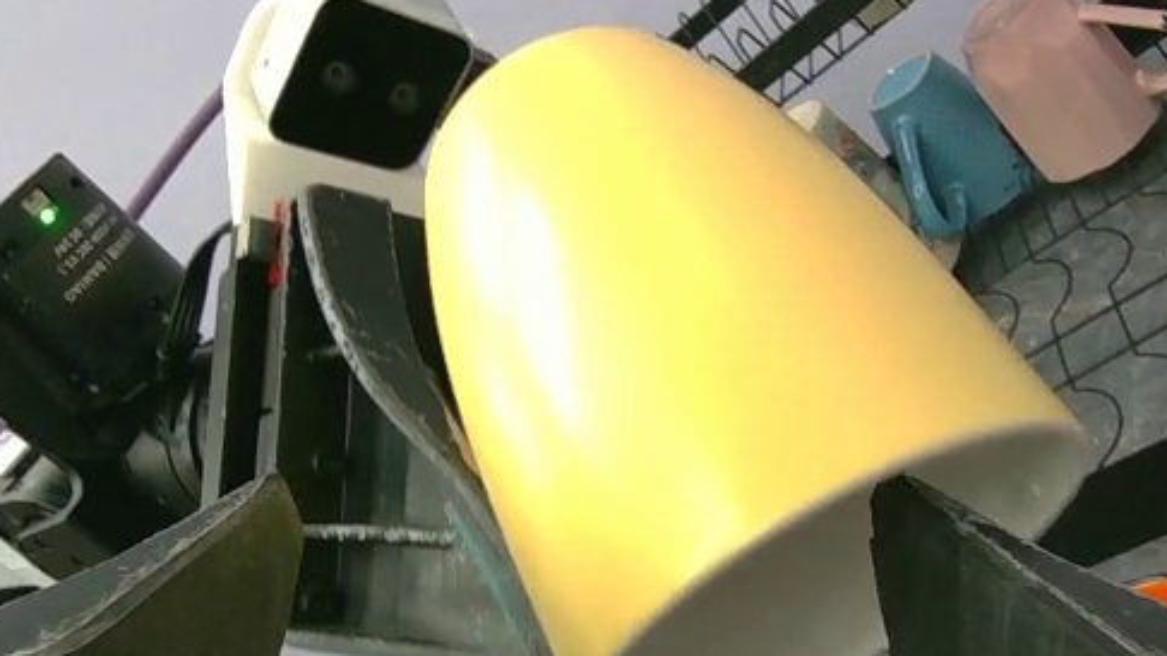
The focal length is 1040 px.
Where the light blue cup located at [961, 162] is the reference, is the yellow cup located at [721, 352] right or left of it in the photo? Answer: Left
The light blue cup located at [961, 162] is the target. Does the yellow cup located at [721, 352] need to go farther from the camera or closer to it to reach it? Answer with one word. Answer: Farther
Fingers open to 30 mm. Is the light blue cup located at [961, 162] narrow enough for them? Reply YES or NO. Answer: NO
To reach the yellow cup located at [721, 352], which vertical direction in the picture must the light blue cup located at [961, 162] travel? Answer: Down
